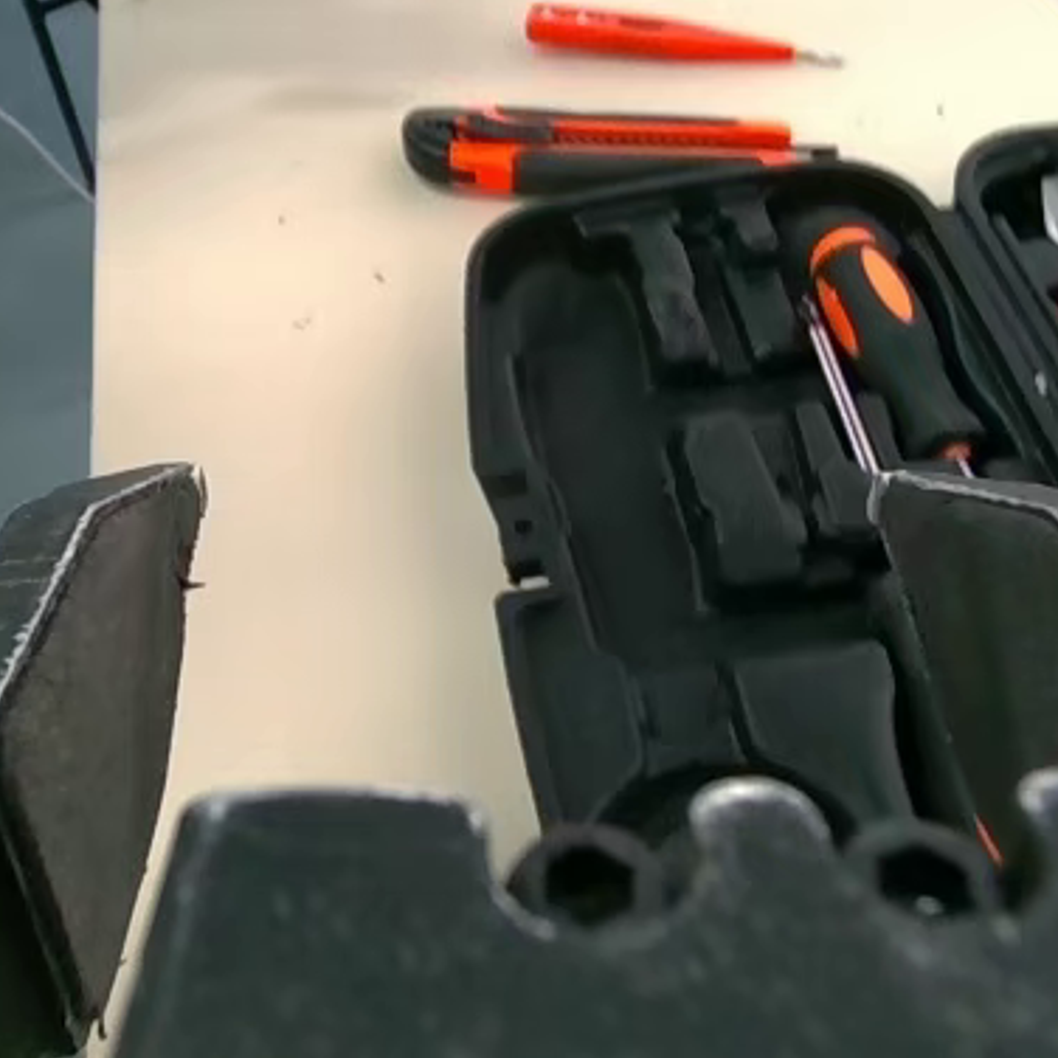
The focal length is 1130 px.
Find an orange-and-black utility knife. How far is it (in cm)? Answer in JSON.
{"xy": [491, 150], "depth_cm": 38.0}
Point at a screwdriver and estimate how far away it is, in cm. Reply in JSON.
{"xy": [884, 333], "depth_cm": 29.8}
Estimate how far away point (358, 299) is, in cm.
36.2
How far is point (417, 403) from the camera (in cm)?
33.2
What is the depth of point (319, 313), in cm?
36.0
